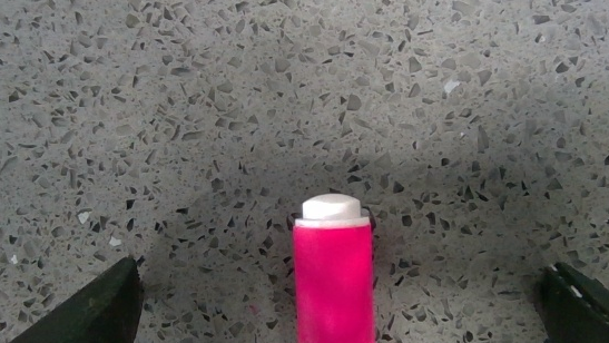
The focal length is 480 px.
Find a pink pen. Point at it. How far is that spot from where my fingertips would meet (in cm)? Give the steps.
Where the fingertips would meet: pixel (330, 272), depth ≈ 10.0 cm
Pink pen: pixel (332, 226), depth ≈ 8.9 cm
Ahead = object depth − fingertip depth = 8.9 − 10.0 = -1.1 cm
Right of the fingertips ≈ -0.1 cm
Down from the fingertips ≈ -1.1 cm
Total distance = √(ahead² + right² + down²) = √((-1.1)² + (-0.1)² + (-1.1)²) = 1.6 cm
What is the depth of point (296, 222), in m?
0.093
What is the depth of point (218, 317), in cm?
10.1
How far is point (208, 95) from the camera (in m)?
0.104
